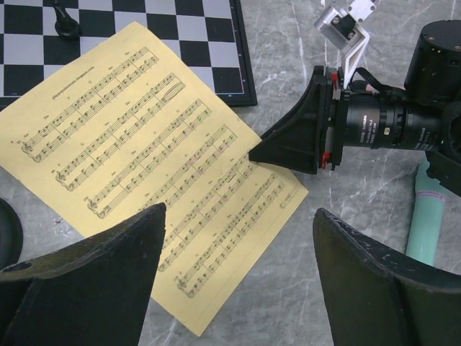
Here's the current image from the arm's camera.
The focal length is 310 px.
Prompt: Pulling a string tight with the green tube as the anchor and the yellow sheet music as the far end, which way does it stretch in the image, right or left?
1. right
2. left
Response: 2

Prompt: Suppose someone exchanges the positions of the green tube and the yellow sheet music; where would the green tube sit relative to the yellow sheet music in the photo, left or right?
1. right
2. left
Response: 2

Prompt: If the left half of the photo were blacked out, could you still see the part of the board at column 11, row 50?
1. yes
2. no
Response: 2

Prompt: If the frame stays fixed, which way must the picture move to put the board at column 11, row 50 in the centre, right or left?
1. left
2. right
Response: 2

